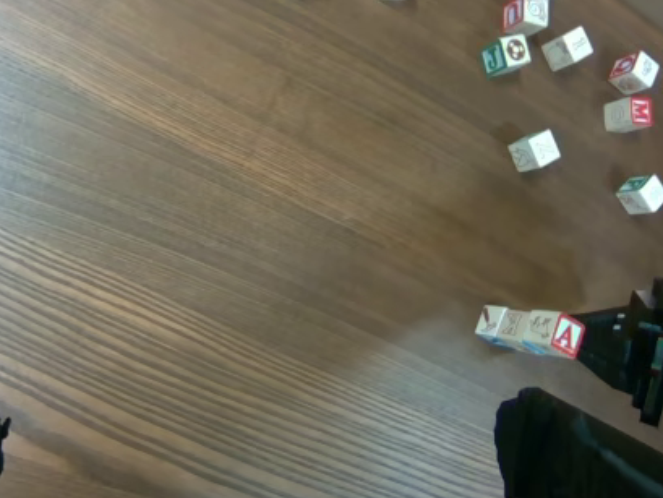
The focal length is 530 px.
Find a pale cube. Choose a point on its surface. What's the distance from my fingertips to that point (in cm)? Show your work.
Where the fingertips would meet: pixel (251, 417), depth ≈ 9.5 cm
Pale cube: pixel (636, 68), depth ≈ 55.7 cm
Forward = object depth - fingertip depth = 55.7 - 9.5 = 46.2 cm
Right of the fingertips ≈ 40.7 cm
Down from the fingertips ≈ -20.8 cm
Straight-line distance = sqrt(forward^2 + right^2 + down^2) = sqrt(46.2^2 + 40.7^2 + (-20.8)^2) = 65.0 cm
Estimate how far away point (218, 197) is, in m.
0.444
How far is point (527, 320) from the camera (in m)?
0.450
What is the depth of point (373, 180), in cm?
48.8
